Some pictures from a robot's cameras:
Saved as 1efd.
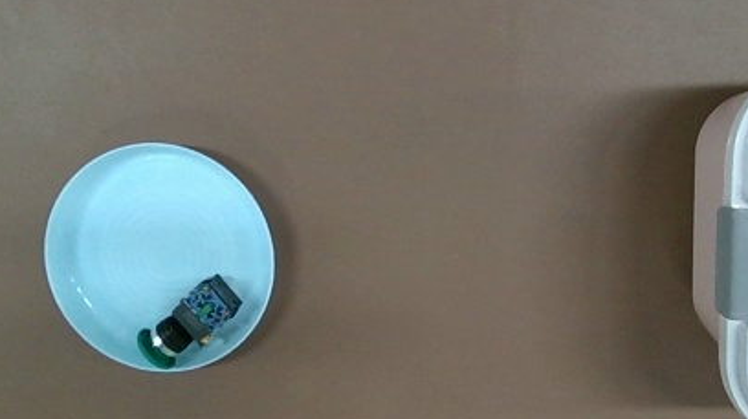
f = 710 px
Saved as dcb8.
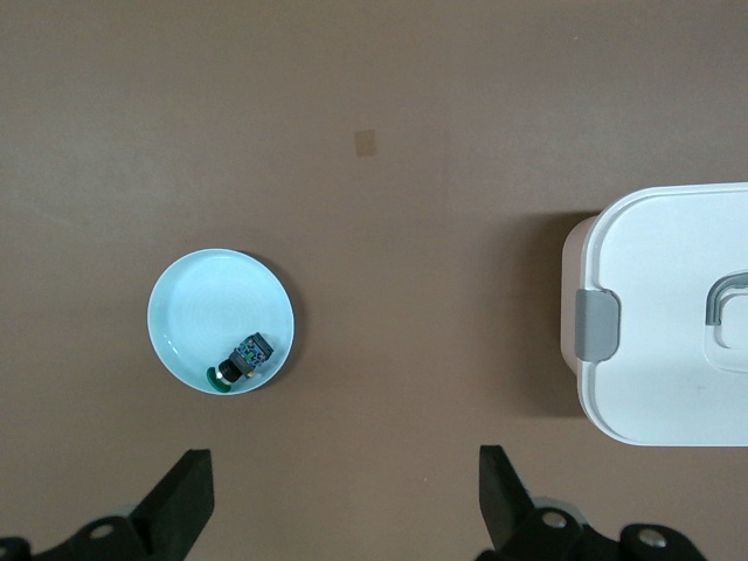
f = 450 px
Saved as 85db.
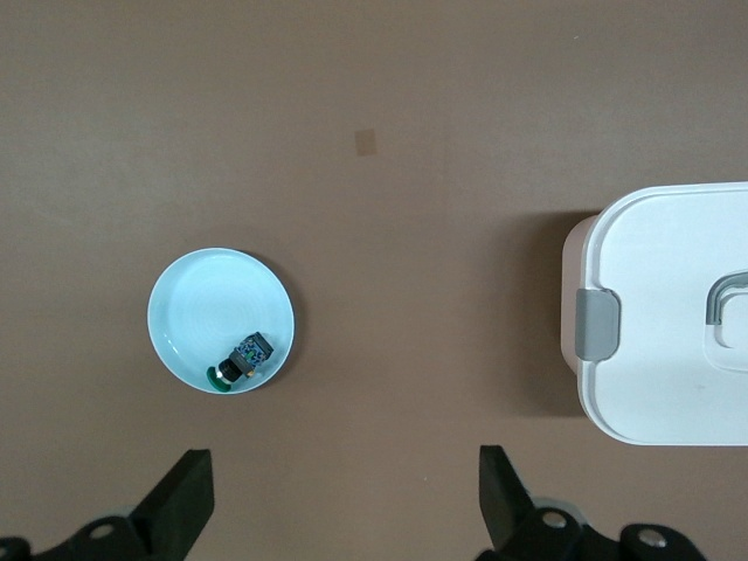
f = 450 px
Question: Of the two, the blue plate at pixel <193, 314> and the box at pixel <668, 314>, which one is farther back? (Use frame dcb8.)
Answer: The blue plate.

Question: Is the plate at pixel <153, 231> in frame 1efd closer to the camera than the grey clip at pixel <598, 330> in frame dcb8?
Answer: No.

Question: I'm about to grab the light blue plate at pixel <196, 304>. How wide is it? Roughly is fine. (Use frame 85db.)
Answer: About 186 millimeters.

